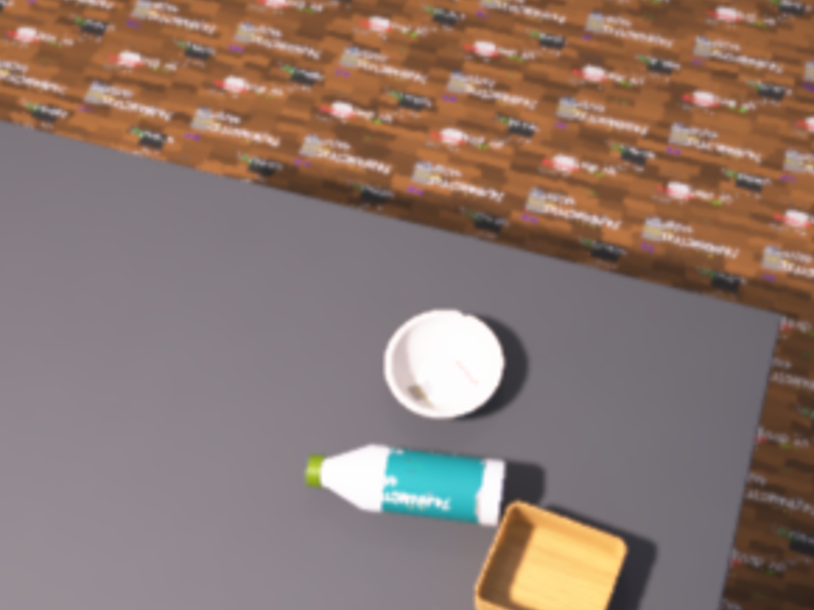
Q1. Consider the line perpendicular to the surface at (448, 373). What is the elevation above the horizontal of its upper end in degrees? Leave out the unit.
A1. 90

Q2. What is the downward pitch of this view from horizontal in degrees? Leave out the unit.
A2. 61

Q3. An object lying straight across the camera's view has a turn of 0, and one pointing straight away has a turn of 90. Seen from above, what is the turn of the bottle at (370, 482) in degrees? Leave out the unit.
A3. 10

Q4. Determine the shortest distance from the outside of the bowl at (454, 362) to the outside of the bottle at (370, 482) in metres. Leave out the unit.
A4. 0.036

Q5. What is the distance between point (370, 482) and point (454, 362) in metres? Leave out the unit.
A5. 0.169

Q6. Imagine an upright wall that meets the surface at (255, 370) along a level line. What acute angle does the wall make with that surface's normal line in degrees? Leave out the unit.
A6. 0

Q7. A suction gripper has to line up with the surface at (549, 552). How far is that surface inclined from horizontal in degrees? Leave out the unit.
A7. 0

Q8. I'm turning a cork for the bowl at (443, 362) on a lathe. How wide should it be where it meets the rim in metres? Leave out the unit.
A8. 0.103

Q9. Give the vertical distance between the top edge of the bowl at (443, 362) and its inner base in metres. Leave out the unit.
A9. 0.035

